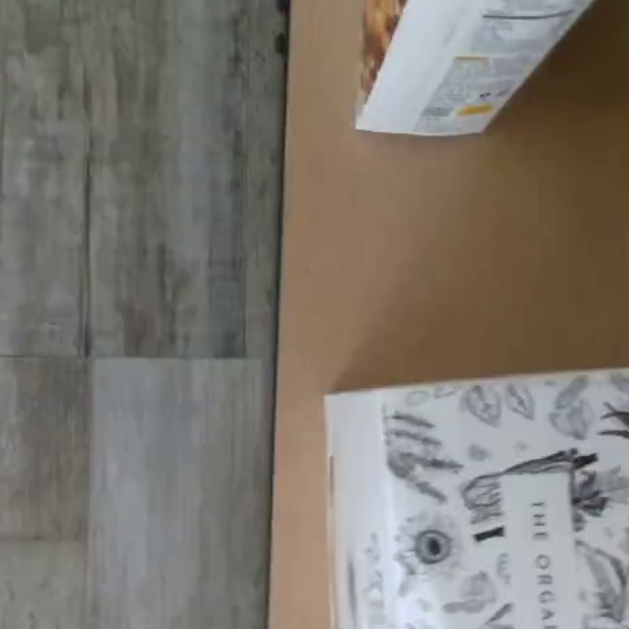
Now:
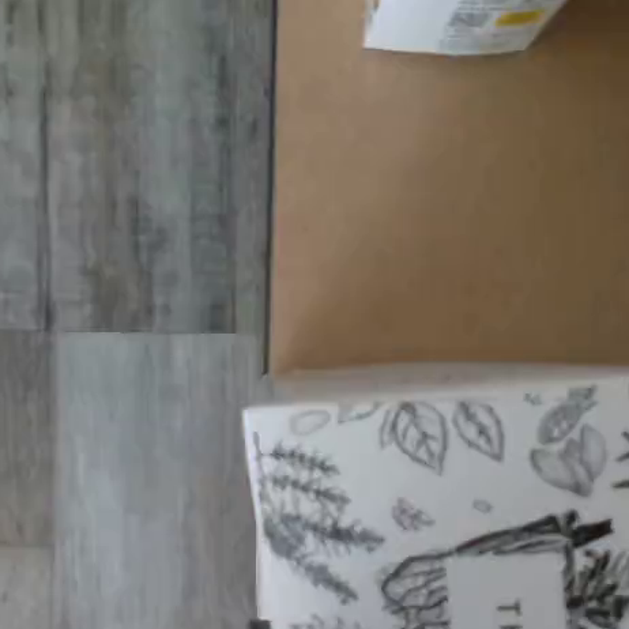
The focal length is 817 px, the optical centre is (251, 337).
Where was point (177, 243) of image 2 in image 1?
[197, 283]
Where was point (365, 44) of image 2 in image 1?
[356, 126]
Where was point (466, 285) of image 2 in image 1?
[436, 315]
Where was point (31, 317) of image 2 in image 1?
[73, 346]
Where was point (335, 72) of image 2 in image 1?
[332, 148]
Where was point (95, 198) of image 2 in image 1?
[129, 246]
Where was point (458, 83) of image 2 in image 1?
[428, 158]
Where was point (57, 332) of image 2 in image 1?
[94, 358]
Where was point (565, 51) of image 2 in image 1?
[512, 133]
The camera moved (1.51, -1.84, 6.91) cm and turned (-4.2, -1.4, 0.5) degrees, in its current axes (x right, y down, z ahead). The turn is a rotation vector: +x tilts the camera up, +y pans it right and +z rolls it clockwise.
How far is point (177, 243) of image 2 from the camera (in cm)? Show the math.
In image 1: (197, 283)
Lens distortion: small
Without the rotation = (197, 283) rotated by (4.2, 1.4, -0.5) degrees = (216, 223)
Shift in x = 216 − 177 = 39 px
Pixels from centre = 216 − 251 = -35 px
Depth = (focal length × move right − pixels from centre × move ahead) / shift = (817 × 1.51 − (-35) × 6.91) / 39 = (1233.67 − (-241.85)) / 39 = 1475.52 / 39 = 37.8 cm
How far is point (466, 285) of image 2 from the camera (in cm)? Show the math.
In image 1: (436, 315)
Lens distortion: small
Without the rotation = (436, 315) rotated by (4.2, 1.4, -0.5) degrees = (458, 253)
Shift in y = 253 − 285 = -32 px
Pixels from centre = 253 − 337 = -84 px
Depth = (focal length × move down − pixels from centre × move ahead) / shift = (817 × (-1.84) − (-84) × 6.91) / (-32) = (-1503.28 − (-580.44)) / (-32) = -922.84 / (-32) = 28.8 cm
